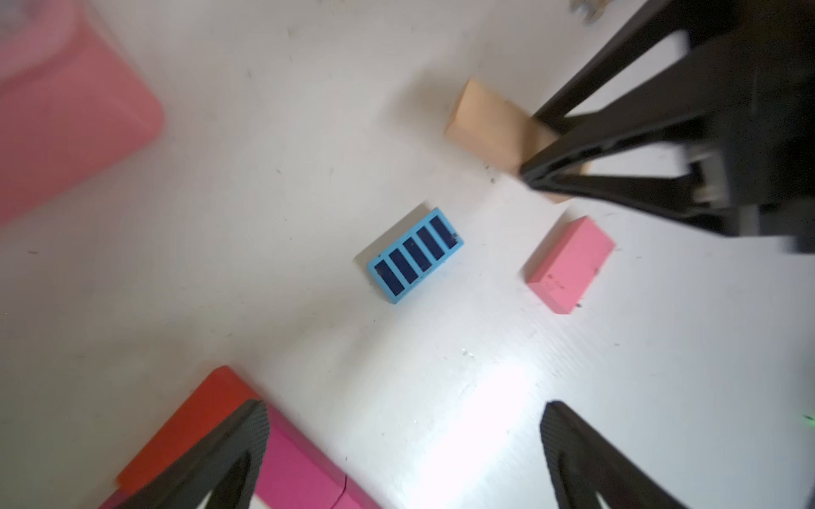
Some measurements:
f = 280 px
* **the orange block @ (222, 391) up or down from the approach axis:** Down.
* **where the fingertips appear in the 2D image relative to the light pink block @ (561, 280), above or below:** Below.
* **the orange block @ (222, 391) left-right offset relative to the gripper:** 9.2 centimeters to the left.
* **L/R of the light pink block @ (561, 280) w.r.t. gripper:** Right.
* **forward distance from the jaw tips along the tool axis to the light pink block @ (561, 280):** 9.3 centimeters.
